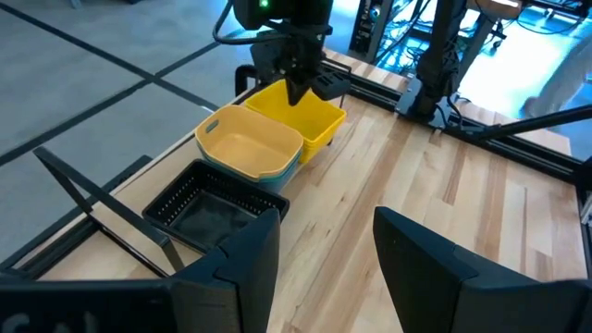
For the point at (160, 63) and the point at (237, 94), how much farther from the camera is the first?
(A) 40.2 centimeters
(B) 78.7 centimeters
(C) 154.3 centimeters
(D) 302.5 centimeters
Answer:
C
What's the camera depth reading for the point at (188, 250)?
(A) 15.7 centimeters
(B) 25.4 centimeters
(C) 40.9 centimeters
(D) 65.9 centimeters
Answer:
C
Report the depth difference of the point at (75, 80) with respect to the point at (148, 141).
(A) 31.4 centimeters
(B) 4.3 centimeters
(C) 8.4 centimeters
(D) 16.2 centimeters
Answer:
A
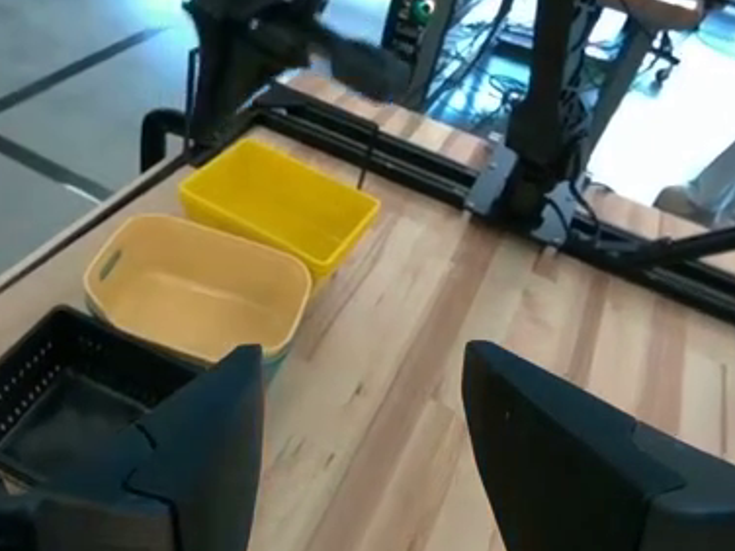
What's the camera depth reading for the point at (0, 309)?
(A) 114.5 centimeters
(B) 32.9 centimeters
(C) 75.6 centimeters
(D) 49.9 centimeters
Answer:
D
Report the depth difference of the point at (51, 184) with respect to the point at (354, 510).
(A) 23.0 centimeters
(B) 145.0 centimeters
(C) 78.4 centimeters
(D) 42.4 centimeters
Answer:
B
